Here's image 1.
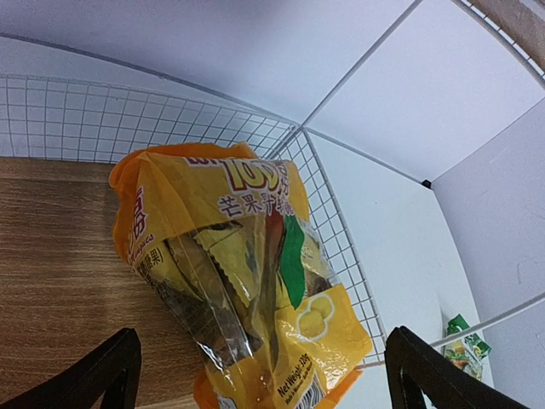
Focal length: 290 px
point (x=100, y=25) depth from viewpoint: 25.1 centimetres
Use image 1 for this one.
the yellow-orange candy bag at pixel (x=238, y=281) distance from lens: 11.8 centimetres
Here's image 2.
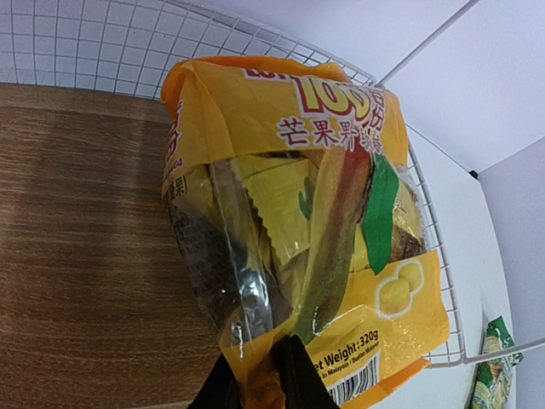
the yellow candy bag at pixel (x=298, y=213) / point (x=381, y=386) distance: 10.6 centimetres
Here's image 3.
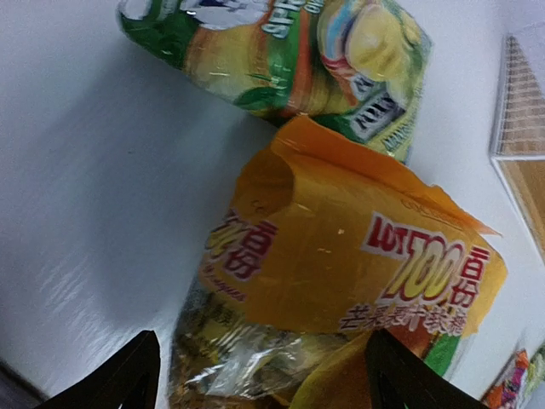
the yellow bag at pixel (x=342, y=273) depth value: 7.6 centimetres
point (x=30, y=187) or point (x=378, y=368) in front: point (x=378, y=368)
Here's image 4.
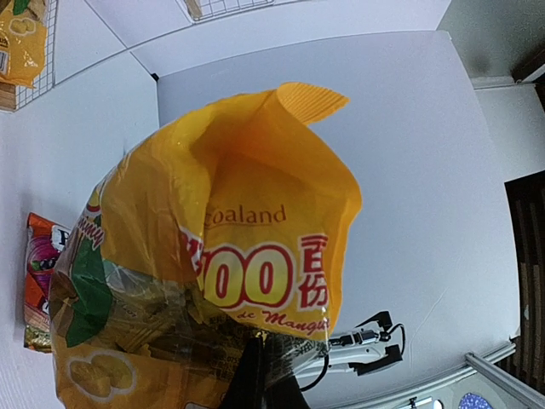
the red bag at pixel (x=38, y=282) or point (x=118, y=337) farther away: the red bag at pixel (x=38, y=282)
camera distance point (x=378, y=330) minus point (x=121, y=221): 30.9 centimetres
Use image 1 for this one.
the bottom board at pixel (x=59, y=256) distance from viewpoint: 14.8 centimetres
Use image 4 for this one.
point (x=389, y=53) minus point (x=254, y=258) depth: 65.9 centimetres
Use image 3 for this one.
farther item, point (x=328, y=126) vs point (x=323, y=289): point (x=328, y=126)
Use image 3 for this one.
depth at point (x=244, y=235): 7.6 centimetres
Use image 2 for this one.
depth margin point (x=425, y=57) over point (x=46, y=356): 22.7 centimetres
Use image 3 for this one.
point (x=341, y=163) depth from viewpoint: 8.3 centimetres
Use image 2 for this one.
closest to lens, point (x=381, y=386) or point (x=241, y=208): point (x=241, y=208)
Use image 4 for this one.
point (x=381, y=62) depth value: 74.7 centimetres
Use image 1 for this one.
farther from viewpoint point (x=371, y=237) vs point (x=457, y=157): point (x=457, y=157)
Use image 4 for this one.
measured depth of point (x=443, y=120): 71.0 centimetres
